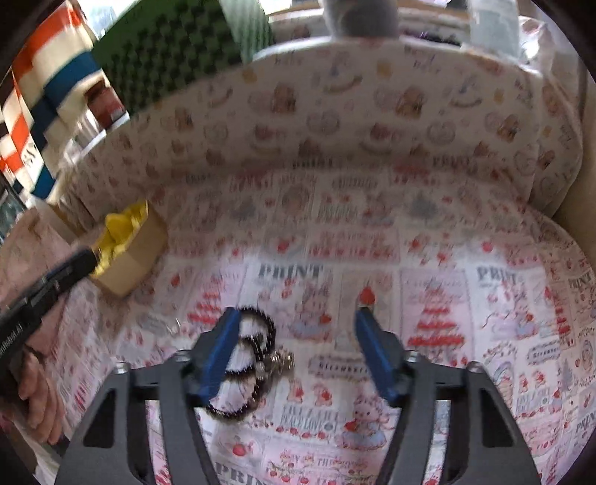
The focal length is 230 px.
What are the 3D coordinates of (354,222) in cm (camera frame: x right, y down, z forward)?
(4.8, -2.5, 18.9)

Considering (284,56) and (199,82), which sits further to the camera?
(199,82)

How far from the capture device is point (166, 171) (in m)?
0.307

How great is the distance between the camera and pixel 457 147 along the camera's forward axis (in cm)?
19.6

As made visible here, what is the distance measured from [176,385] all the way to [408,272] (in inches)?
6.12

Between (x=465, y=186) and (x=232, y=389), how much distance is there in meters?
0.275

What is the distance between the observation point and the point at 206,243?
220 mm

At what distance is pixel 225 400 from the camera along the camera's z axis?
0.131m

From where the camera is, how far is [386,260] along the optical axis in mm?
162

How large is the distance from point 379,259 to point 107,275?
0.258 m

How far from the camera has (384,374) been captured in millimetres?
70

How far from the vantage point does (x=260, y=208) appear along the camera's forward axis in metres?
0.227

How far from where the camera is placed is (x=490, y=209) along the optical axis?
0.531 ft

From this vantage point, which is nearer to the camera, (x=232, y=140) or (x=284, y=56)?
(x=284, y=56)

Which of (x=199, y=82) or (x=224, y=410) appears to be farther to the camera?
(x=199, y=82)

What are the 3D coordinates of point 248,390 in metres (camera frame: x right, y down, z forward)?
(-0.034, 0.095, 0.134)

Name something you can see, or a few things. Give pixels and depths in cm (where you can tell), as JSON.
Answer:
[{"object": "printed cloth", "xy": [428, 239], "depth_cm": 16.2}, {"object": "dark bead bracelet", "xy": [253, 358]}]

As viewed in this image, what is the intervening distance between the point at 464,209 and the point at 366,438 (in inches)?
7.89
